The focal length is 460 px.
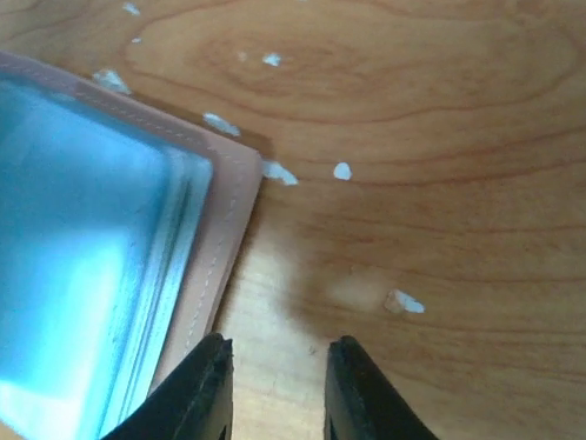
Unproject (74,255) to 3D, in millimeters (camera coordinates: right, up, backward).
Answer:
(-56, -9, -116)

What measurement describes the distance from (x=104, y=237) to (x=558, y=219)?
0.100 m

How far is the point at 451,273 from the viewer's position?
3.87 inches

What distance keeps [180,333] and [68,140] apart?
56 millimetres

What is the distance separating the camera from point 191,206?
0.354 feet

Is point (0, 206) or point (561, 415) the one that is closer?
point (561, 415)

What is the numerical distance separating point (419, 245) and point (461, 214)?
1.1 cm

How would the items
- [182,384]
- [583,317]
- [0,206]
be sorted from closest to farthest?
[182,384] < [583,317] < [0,206]

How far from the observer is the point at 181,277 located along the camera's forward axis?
11.3 cm

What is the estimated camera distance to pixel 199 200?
10.8cm

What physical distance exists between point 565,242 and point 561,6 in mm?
44

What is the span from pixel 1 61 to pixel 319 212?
0.308 feet

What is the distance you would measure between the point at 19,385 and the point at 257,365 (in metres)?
0.071

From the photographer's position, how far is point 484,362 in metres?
0.099

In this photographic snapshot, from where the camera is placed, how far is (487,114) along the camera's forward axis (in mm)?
90

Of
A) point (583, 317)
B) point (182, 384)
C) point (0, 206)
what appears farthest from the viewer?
point (0, 206)

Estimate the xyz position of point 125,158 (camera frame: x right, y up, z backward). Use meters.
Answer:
(-0.040, 0.015, -0.107)

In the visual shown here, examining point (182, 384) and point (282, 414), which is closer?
point (182, 384)

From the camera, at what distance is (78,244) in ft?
0.377

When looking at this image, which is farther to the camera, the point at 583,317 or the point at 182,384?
the point at 583,317

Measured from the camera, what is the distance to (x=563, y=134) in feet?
0.284

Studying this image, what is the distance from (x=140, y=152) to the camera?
106mm

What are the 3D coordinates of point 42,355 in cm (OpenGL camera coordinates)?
(-6.9, -3.7, -12.6)
